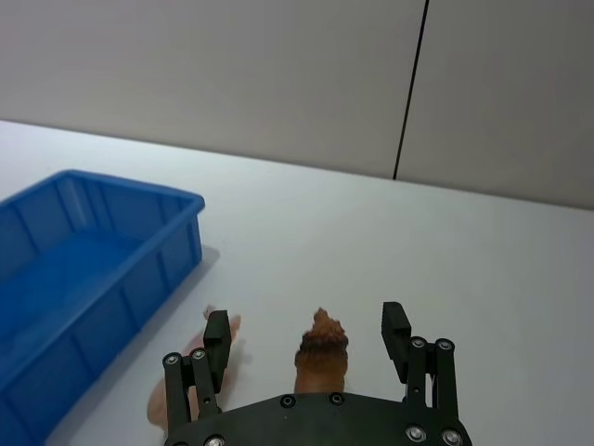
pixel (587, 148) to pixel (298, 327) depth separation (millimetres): 127
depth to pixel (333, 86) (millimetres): 506
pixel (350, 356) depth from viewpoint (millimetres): 294
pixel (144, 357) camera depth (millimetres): 288
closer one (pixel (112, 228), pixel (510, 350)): pixel (510, 350)
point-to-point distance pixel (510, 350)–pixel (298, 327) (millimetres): 177
